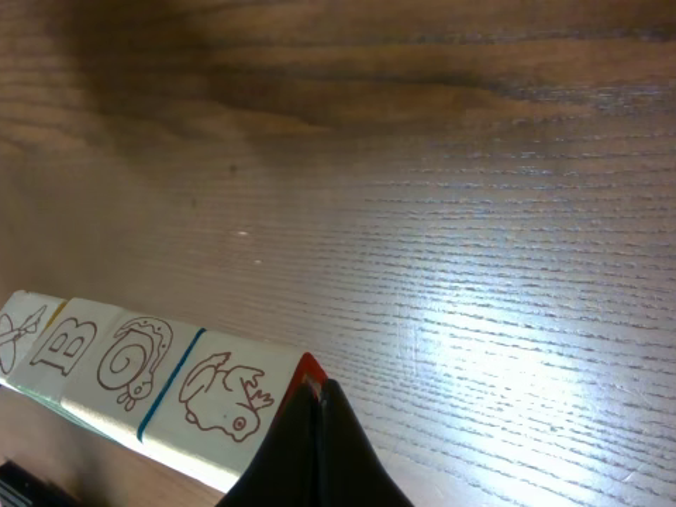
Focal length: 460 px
(1) Give the depth of the point at [62, 193] relative to the camera. In meters, please. Roughly is fine. Reply in plain English.
Solution: It's about 0.32 m away.
(2) Give the depth of the point at [244, 113] relative to the camera. In meters, please. Roughly is fine. Reply in plain English.
Solution: It's about 0.23 m away.
(3) Give the depth of the point at [369, 235] relative to the camera. In meters, please. Roughly is fine. Reply in plain English.
Solution: It's about 0.21 m away.
(4) Give the depth of the point at [227, 134] relative to the camera. In meters, please. Roughly is fine. Reply in plain English.
Solution: It's about 0.23 m away.
(5) Give the depth of the point at [465, 90] relative to the camera. In meters, please. Roughly is fine. Reply in plain English.
Solution: It's about 0.18 m away.
